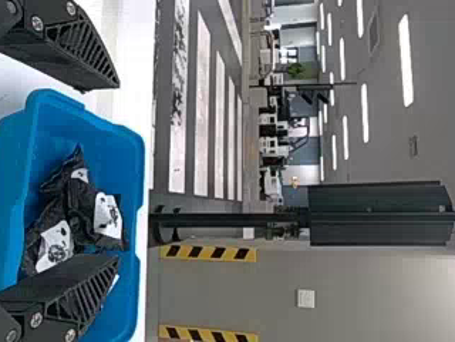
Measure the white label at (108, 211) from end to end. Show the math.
Physical span ≈ 5.3 cm
Opposite edges: (108, 195), (108, 235)
Apparent span = 235 - 195 = 40 px
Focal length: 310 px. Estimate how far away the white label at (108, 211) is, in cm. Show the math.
Distance = focal length * physical span / apparent span = 310 * 5.3 / 40 = 41.1 cm
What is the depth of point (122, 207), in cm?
50.1
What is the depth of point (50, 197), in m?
0.397
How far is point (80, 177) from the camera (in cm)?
42.0
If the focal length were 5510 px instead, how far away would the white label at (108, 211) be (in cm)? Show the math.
Distance = focal length * physical span / apparent span = 5510 * 5.3 / 40 = 730.1 cm
